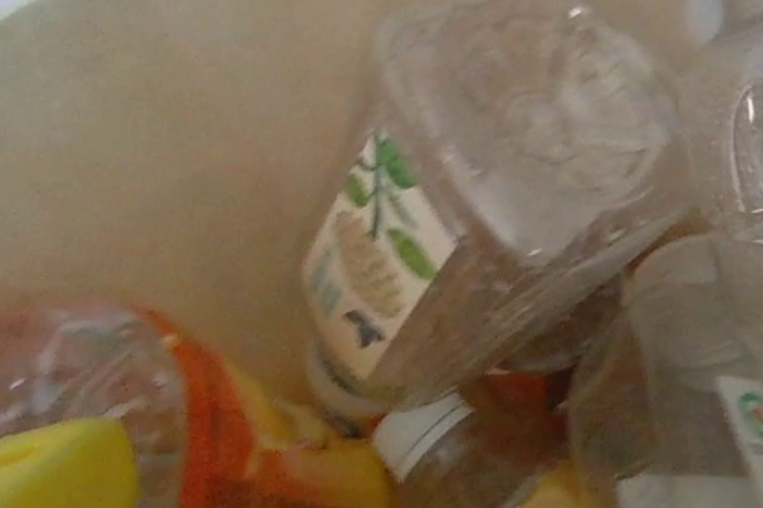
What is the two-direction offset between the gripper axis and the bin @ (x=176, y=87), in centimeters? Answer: 6.1 cm to the left; 2.7 cm up
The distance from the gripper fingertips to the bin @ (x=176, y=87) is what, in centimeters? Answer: 9.4 cm
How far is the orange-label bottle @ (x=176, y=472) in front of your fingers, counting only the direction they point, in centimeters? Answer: 1.8 cm
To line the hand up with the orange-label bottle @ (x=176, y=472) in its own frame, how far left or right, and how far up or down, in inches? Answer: 2.1 in to the left; 1.0 in down
